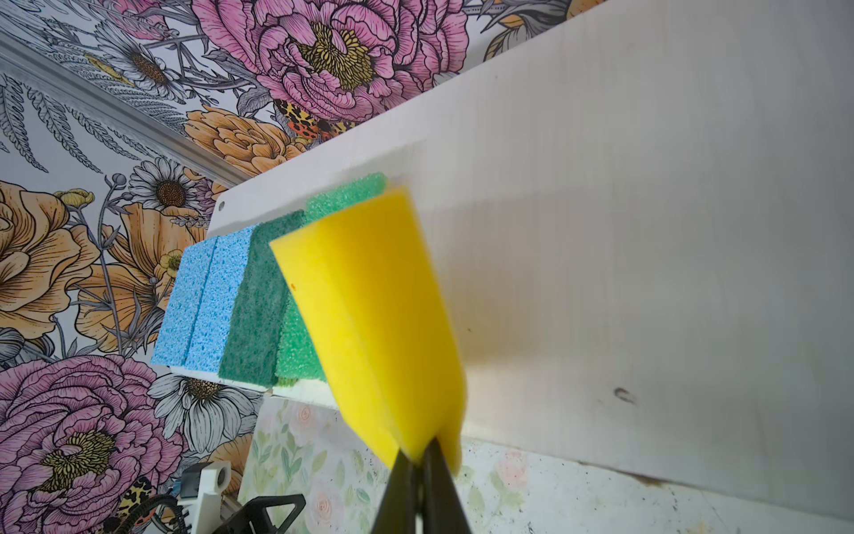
Looking at the image, how far left or right of the fingertips is the green-topped sponge at pixel (298,364)? Left: 73 mm
For alignment with the blue sponge at pixel (179,319), what lateral step should the arm take? Left: 239 mm
Which way is the dark green sponge at pixel (247,364), left or right of the gripper jaws? Left
Relative move from jaws to the deep yellow sponge at pixel (339,247)? Left: 21 mm, then up: 61 mm, then forward: 7 mm
How far ahead, along the approach direction, is the dark green sponge at pixel (247,364) from the gripper fingers? Approximately 96 mm
If the gripper moves 240 mm in the direction it points, is it still short of the blue sponge at pixel (179,319), or not? No
